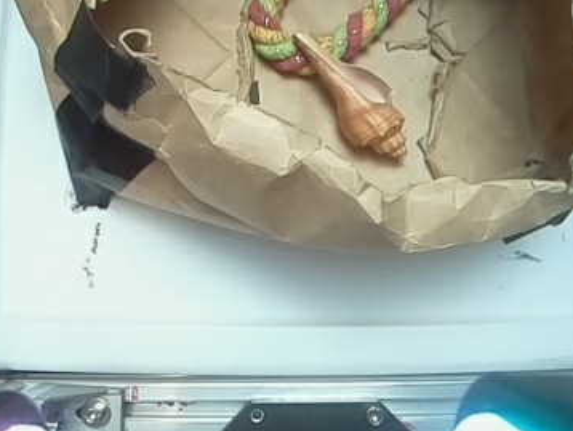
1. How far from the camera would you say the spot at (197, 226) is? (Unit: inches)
Somewhere near 11.1 in.
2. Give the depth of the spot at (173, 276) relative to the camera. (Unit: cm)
27.8 cm or so.
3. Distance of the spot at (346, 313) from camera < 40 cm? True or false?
True
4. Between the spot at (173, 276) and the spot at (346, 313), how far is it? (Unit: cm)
I get 9.4 cm.
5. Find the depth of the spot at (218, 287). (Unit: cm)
I'd estimate 27.9 cm.
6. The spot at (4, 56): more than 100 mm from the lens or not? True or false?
True
